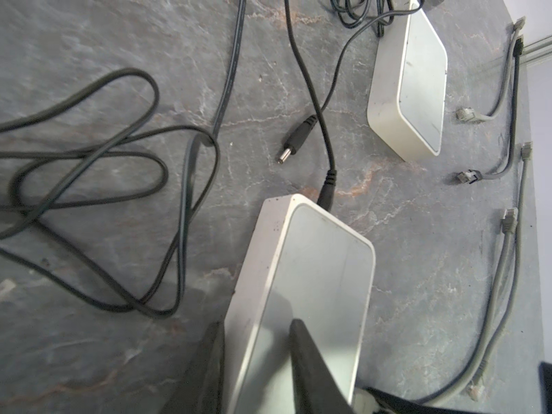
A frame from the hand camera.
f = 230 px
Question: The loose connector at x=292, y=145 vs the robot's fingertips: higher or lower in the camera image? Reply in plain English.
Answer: In the camera image, the loose connector at x=292, y=145 appears higher than the robot's fingertips.

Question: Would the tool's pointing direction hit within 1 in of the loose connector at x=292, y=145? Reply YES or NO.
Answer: NO

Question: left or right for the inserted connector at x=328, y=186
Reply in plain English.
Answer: Relative to the gripper, the inserted connector at x=328, y=186 is on the right.

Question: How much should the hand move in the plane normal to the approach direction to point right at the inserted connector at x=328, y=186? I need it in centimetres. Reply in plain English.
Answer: The alignment correction needed for the inserted connector at x=328, y=186 in the tool frame is 4.6 cm to the right and 3.5 cm up.

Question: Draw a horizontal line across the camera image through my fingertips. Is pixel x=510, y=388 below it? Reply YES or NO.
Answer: YES.

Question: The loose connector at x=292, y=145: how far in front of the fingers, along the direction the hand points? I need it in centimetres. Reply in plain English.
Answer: Along where the gripper points, the separation between its tips and the loose connector at x=292, y=145 is 6.3 cm.

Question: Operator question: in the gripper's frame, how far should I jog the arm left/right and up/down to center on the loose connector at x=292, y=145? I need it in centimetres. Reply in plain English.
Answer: To center the loose connector at x=292, y=145 on the tool axis, the gripper moves 2.4 cm to the right and 5.8 cm up.

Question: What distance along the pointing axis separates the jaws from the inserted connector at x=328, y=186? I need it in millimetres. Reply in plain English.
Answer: The forward offset of the inserted connector at x=328, y=186 from the gripper's fingertips along the gripper's axis is 63 mm.

